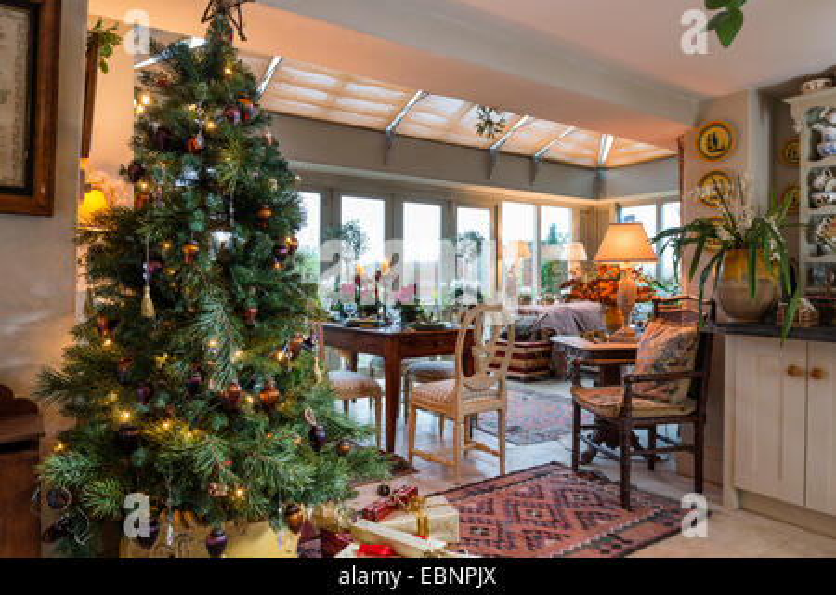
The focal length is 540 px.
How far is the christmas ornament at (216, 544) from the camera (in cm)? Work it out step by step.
Edges: (216, 528), (216, 557)
Actual size ≈ 6.1 cm
Size in pixels = 557 - 528 = 29 px
Depth = focal length · actual size / size in pixels = 540 · 6.1 / 29 = 113.6 cm
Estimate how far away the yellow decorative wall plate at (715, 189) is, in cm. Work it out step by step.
Edges: (713, 169), (713, 208)
Actual size ≈ 24.3 cm
Size in pixels = 208 - 169 = 39 px
Depth = focal length · actual size / size in pixels = 540 · 24.3 / 39 = 336.5 cm
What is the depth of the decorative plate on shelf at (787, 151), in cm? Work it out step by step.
Edges: (791, 136), (791, 167)
Actual size ≈ 19.0 cm
Size in pixels = 167 - 136 = 31 px
Depth = focal length · actual size / size in pixels = 540 · 19.0 / 31 = 331.0 cm
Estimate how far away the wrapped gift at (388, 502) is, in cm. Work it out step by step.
Edges: (359, 513), (418, 490)
Actual size ≈ 17.1 cm
Size in pixels = √((418 - 359)² + (513 - 490)²) = 63 px
Depth = focal length · actual size / size in pixels = 540 · 17.1 / 63 = 146.6 cm
